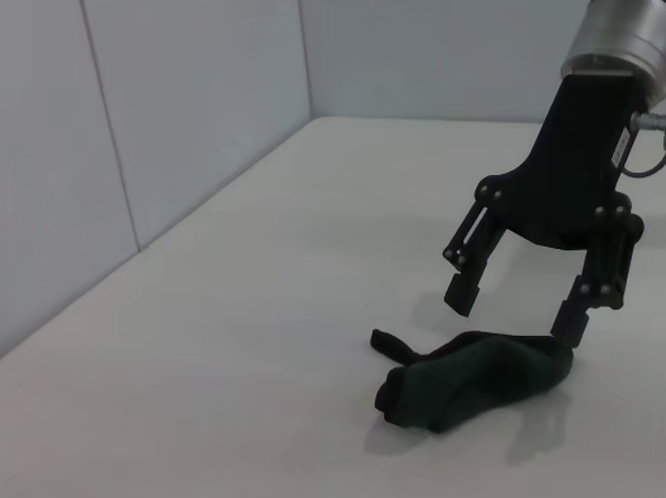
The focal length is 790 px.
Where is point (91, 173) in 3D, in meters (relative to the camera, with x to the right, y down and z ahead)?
(-0.193, -0.061, 0.640)

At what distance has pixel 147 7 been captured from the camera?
676mm

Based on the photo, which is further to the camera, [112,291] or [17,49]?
[112,291]

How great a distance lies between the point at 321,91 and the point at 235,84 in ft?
0.624

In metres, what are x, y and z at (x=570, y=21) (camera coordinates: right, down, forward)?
(0.256, -0.246, 0.849)

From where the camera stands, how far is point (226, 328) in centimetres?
58.4

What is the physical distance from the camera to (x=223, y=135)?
32.26 inches

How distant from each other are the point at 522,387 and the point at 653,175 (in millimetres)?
392

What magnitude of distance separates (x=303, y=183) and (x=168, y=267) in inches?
7.94

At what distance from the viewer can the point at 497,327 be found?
1.830 feet

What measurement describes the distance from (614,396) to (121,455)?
29.7cm

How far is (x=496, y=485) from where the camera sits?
0.425 m

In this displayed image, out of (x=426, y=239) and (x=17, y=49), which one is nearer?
(x=17, y=49)

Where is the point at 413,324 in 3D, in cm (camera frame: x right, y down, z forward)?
(5.8, 5.5, 57.0)

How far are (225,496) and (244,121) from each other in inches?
19.83

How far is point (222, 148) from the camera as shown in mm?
820

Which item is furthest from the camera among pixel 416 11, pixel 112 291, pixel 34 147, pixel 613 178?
pixel 416 11

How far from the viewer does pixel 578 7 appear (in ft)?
2.749

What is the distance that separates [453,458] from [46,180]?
0.360 m

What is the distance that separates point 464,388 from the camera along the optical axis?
46.0cm

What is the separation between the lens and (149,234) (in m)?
0.723

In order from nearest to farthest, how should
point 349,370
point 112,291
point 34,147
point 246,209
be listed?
point 349,370 → point 34,147 → point 112,291 → point 246,209

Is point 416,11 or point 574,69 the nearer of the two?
point 574,69
